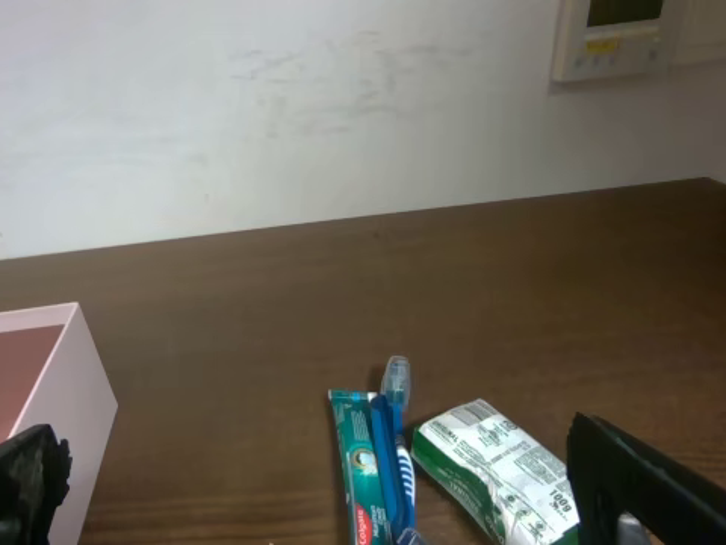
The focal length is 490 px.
**Question:** To push the green-and-white packet at pixel [478, 454] toward the teal toothpaste tube at pixel [351, 401], should I put my hand on the left or right side of the green-and-white packet at pixel [478, 454], as seen from the camera?
**Answer:** Right.

**Question:** If someone behind the camera can't find the green-and-white packet at pixel [478, 454], should I say check to the left or right of the teal toothpaste tube at pixel [351, 401]?
**Answer:** Right.

